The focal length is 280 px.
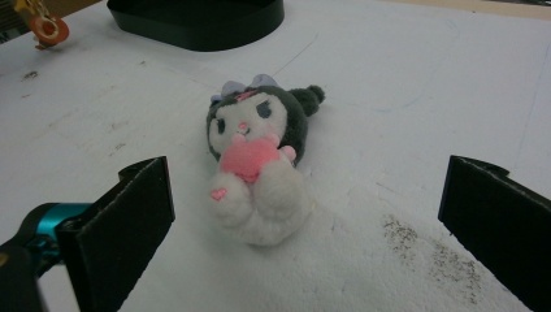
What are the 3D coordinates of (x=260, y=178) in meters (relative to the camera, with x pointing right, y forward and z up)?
(-0.007, 0.132, -0.011)

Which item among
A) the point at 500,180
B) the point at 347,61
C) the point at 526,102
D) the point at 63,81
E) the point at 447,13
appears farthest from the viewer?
the point at 63,81

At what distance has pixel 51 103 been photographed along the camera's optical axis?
0.31 m

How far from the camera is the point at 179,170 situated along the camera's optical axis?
8.27 inches

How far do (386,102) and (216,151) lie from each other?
14.5cm

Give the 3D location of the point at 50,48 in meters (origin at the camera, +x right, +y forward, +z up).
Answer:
(-0.335, 0.417, 0.159)

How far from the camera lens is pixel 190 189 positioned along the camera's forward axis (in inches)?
7.76

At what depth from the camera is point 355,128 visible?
215mm

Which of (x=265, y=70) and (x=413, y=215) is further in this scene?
(x=265, y=70)

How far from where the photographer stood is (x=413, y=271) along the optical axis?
0.467 feet

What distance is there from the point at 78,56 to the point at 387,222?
436 millimetres

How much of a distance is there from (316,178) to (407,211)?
58mm

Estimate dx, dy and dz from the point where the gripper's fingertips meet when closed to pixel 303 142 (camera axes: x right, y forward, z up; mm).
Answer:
(9, 63, 15)

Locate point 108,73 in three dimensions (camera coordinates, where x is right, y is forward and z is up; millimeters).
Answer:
(-198, 334, 98)

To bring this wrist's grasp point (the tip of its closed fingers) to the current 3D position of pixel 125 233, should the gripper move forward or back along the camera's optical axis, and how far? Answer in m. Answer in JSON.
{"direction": "back", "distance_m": 0.044}

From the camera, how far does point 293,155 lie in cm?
15.9

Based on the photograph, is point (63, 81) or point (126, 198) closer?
point (126, 198)

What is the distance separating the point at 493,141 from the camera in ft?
0.62

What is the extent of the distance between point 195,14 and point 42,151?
0.28m

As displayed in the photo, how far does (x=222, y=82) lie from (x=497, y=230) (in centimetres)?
25.5

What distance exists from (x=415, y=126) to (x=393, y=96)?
0.04m

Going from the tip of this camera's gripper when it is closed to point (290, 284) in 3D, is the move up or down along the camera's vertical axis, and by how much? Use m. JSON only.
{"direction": "down", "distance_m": 0.060}

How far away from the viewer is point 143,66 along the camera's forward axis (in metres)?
0.33

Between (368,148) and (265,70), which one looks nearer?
(368,148)

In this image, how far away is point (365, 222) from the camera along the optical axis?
16.3 centimetres

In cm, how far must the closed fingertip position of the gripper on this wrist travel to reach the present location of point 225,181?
3.9

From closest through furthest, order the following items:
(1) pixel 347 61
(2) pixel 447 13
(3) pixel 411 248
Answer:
(3) pixel 411 248, (1) pixel 347 61, (2) pixel 447 13
